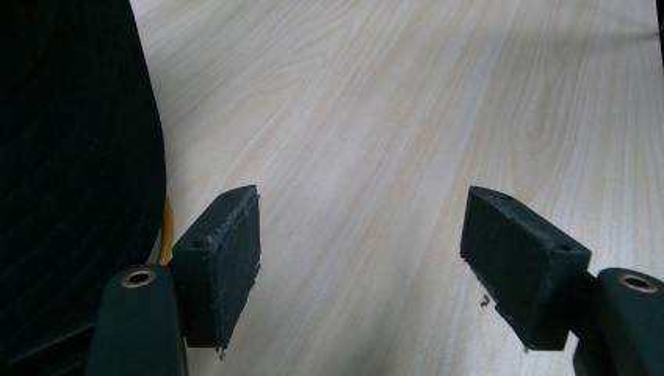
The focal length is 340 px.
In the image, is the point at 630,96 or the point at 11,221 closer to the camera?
the point at 11,221

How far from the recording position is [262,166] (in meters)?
0.205

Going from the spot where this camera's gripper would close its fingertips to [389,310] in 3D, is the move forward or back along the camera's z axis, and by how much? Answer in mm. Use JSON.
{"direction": "forward", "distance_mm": 35}

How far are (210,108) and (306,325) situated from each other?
168 mm

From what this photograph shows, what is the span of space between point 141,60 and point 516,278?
0.681ft

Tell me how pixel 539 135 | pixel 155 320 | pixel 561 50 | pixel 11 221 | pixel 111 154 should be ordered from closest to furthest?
1. pixel 155 320
2. pixel 11 221
3. pixel 111 154
4. pixel 539 135
5. pixel 561 50

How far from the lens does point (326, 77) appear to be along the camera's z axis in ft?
0.840

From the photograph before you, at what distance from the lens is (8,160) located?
9.8 cm

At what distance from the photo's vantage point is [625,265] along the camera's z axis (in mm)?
154

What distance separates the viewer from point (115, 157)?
0.136 metres

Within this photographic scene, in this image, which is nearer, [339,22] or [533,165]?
[533,165]

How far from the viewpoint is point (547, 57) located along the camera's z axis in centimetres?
25.5

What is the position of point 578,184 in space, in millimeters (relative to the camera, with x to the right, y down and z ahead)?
(134, -2, 183)

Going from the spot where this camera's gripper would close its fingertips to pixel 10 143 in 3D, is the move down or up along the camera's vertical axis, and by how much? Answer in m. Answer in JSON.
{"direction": "up", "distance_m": 0.021}

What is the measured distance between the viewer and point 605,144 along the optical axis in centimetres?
19.9

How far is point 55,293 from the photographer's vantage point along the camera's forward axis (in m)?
0.110

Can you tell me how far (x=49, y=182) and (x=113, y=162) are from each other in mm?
28

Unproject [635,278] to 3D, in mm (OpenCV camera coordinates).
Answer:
(58, 17, 64)

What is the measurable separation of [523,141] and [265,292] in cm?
17.2

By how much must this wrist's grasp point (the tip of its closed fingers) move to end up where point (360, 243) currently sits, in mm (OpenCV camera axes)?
(5, 20, 56)

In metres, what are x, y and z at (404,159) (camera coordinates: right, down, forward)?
(0.043, -0.017, 0.202)

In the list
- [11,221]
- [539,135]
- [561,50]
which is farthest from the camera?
[561,50]

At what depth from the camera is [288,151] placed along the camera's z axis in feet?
0.695

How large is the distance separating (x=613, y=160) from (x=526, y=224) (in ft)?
0.542

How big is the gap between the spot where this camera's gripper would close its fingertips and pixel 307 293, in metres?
0.062

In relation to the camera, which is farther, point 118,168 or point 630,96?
point 630,96

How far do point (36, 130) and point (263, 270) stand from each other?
0.101 metres
